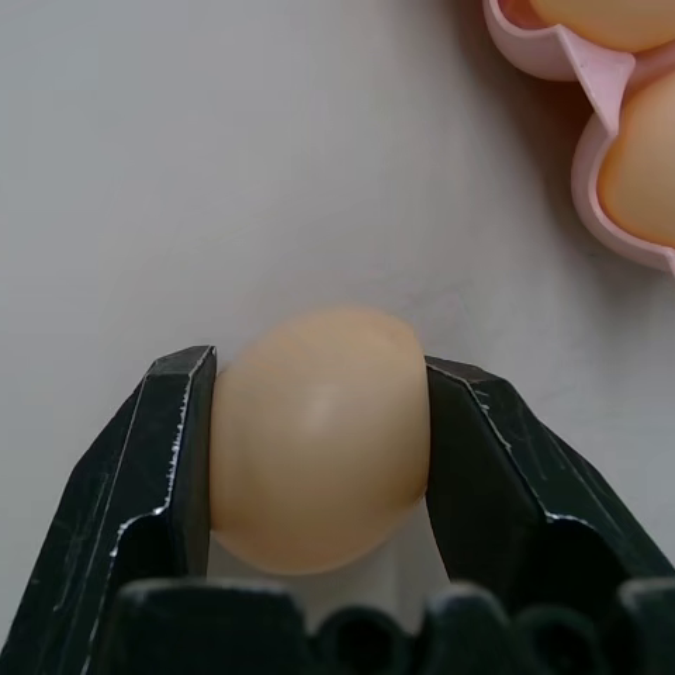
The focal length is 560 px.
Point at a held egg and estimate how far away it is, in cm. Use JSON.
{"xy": [318, 438], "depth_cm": 7.7}
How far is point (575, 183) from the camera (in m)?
0.117
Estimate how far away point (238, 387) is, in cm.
8.5
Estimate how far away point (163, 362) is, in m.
0.089
